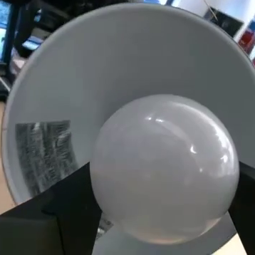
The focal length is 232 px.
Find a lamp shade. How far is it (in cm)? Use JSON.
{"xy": [53, 92], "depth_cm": 12.1}
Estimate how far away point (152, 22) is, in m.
0.117
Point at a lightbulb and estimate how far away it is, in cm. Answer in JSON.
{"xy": [163, 166], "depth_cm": 7.4}
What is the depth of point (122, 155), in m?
0.075
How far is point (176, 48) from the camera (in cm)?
12.4
